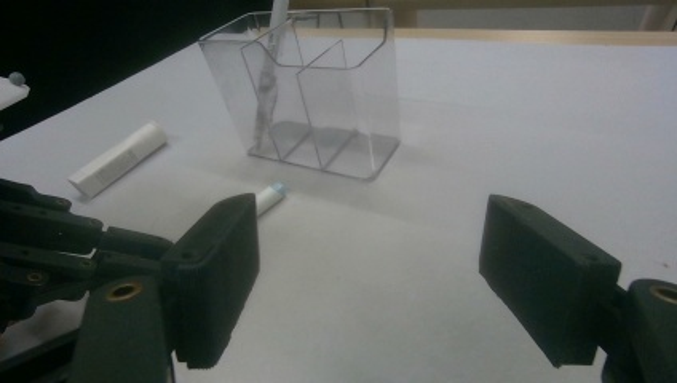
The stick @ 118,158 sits 31.5 cm from the camera.
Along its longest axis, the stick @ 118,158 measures 8.9 cm.
